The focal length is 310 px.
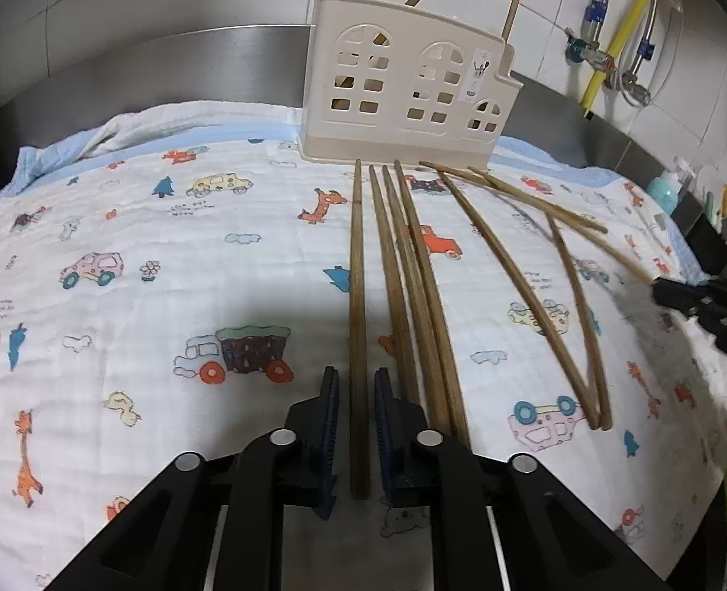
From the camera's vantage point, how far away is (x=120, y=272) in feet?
0.456

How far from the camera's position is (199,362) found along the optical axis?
0.393 feet

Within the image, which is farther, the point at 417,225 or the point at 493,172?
the point at 493,172

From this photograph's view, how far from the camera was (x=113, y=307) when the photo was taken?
12.5cm

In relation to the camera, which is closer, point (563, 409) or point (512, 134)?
point (563, 409)

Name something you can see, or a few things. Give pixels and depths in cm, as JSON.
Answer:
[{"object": "cartoon-print cloth", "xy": [125, 254], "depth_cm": 14.7}]

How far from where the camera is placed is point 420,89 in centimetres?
20.4

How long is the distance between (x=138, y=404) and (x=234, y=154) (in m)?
0.213

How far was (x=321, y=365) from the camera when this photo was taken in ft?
0.430

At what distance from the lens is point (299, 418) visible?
0.269 ft

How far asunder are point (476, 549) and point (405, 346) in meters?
0.105

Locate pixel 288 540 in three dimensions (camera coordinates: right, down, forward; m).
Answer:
(-0.026, 0.087, 0.083)

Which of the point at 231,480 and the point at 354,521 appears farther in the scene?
the point at 354,521

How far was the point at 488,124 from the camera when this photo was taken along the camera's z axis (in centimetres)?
24.5

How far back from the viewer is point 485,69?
193 mm

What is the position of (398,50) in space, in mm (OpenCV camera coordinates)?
(27, -177, 174)

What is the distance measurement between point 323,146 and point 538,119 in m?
0.350

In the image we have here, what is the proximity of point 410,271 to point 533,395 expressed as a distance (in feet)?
0.314
